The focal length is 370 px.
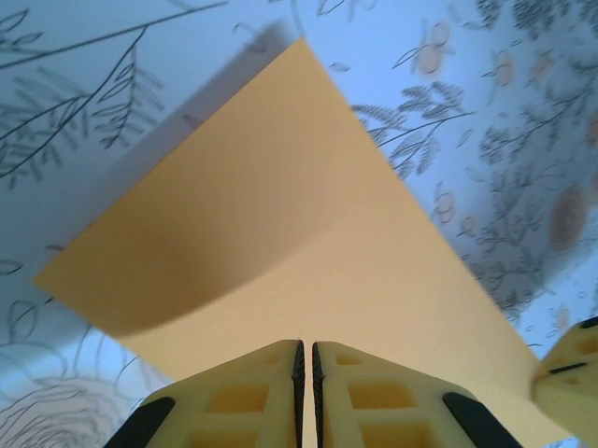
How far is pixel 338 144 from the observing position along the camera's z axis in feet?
0.398

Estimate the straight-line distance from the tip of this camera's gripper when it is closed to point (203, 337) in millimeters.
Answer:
38

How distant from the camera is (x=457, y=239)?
168 millimetres

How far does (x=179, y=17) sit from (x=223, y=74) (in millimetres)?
18

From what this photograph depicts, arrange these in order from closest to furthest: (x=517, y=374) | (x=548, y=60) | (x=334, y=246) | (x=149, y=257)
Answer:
(x=149, y=257)
(x=334, y=246)
(x=517, y=374)
(x=548, y=60)

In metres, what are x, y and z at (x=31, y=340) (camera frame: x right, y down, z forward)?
(-0.071, 0.030, 0.095)

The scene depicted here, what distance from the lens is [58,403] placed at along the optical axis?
3.95 inches

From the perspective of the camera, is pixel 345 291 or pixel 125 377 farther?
pixel 345 291

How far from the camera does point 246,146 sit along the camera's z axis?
110 mm

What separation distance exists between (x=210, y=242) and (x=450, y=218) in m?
0.110

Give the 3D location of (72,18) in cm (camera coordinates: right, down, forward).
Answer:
(-5.6, -5.0, 8.8)

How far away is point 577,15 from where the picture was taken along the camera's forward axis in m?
0.184

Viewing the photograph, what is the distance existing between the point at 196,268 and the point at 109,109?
4.9cm

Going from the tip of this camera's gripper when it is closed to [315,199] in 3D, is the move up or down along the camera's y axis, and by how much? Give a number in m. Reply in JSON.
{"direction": "up", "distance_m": 0.043}

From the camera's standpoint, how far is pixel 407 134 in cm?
14.4

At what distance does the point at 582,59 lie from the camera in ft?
0.633

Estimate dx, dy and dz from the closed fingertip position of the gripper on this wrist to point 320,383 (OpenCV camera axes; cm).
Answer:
(0.2, -0.4, -2.5)

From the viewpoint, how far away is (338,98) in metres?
0.119

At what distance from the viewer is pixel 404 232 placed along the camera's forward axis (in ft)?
0.464

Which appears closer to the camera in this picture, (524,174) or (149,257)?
(149,257)

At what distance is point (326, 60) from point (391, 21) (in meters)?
0.032

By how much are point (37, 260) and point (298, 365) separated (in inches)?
2.85

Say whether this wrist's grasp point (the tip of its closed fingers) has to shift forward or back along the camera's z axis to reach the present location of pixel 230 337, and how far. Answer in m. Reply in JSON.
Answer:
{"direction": "forward", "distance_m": 0.024}

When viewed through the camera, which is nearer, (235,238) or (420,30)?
(235,238)

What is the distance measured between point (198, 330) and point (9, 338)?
0.048 meters

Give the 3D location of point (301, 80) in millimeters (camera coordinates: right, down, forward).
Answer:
(0, -45, 114)

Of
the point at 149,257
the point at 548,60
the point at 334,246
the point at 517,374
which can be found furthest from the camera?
the point at 548,60
